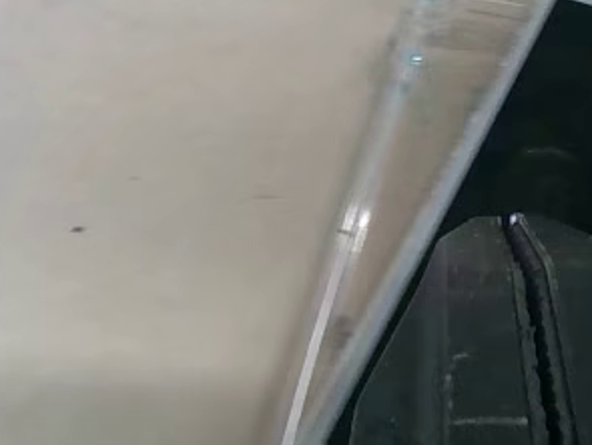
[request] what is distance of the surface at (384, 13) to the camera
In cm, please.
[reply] 15.2 centimeters.
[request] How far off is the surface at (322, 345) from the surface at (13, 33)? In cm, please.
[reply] Somewhere around 8.9 centimeters.
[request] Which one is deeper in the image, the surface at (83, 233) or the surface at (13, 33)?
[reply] The surface at (13, 33) lies farther out.
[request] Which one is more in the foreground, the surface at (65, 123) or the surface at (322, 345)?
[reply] That would be the surface at (322, 345).
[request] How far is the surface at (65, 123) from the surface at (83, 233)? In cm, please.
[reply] My estimate is 2.5 centimeters.
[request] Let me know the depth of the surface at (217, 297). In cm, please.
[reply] 11.6 centimeters, roughly.
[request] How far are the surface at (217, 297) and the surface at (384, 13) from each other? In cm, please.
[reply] Roughly 6.9 centimeters.
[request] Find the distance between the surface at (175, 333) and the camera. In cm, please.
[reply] 11.3 centimeters, roughly.
